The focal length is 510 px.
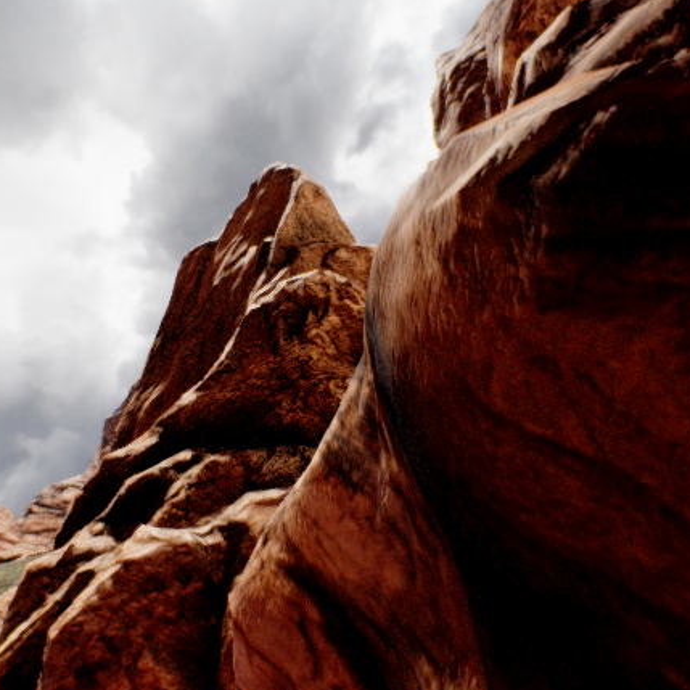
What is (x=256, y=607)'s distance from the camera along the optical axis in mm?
6417

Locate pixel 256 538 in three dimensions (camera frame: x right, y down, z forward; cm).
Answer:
(-187, 402, 1042)

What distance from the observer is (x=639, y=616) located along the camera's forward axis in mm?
2705

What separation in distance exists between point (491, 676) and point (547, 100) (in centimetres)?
402

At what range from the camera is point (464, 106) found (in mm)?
31429

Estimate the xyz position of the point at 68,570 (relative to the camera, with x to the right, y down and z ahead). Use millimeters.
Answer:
(-6645, 5397, 11463)

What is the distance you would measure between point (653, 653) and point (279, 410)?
41.6 ft

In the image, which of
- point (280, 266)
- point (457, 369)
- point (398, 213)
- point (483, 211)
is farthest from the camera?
point (280, 266)

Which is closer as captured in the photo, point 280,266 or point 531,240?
point 531,240

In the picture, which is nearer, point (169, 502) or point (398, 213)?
point (398, 213)

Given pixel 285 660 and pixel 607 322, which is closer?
pixel 607 322

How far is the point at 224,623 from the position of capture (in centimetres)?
947

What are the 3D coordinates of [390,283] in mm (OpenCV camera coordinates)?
(413, -592, 5134)

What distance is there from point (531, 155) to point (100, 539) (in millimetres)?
12993

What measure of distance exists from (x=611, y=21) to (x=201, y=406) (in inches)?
483

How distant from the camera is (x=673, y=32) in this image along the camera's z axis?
6086 mm

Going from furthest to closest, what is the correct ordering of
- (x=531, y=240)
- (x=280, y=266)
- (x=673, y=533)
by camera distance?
1. (x=280, y=266)
2. (x=531, y=240)
3. (x=673, y=533)

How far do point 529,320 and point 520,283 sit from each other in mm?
227

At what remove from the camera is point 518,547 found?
3.30 metres

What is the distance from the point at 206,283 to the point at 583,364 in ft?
70.6

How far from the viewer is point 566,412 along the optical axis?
9.64 feet

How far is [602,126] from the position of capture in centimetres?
283

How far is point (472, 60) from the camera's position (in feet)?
107
